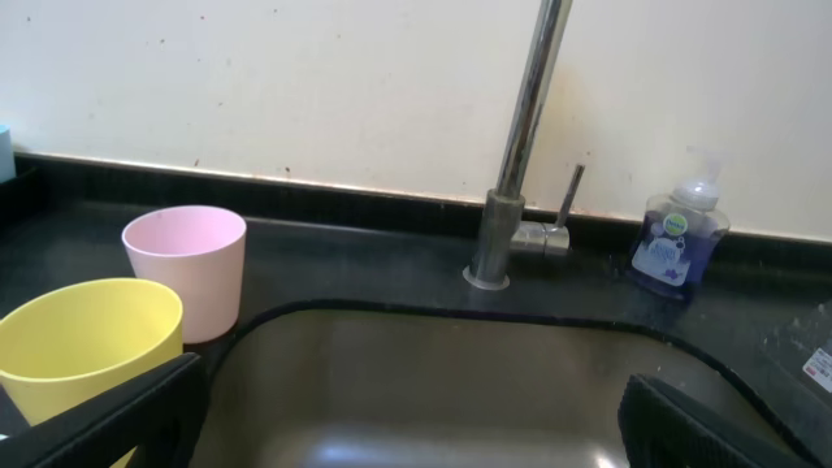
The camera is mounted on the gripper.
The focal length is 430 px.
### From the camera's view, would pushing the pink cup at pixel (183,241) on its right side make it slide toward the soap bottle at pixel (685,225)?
no

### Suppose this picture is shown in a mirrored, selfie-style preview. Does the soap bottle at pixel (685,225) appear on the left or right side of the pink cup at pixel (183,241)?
left

